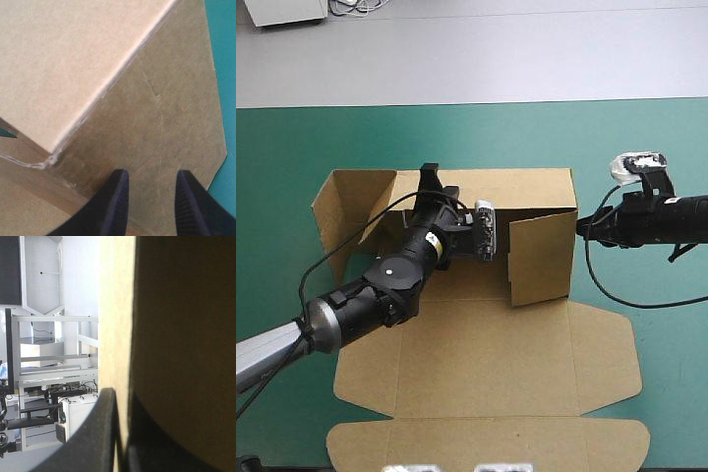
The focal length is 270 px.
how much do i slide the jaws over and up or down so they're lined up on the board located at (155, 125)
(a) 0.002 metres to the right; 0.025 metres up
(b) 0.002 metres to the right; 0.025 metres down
(a)
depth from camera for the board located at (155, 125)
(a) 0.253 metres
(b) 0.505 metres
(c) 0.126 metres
(c)
